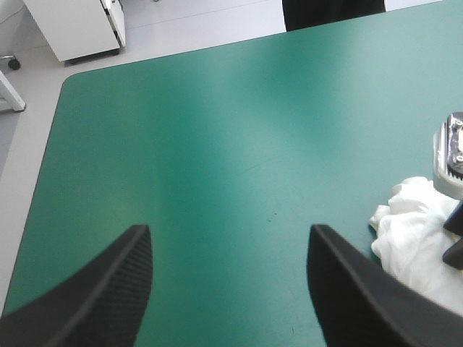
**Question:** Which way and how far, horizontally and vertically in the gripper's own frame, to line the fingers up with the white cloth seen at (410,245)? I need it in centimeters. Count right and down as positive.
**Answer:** (+20.3, +16.4)

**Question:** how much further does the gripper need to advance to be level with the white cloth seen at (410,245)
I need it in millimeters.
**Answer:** 238

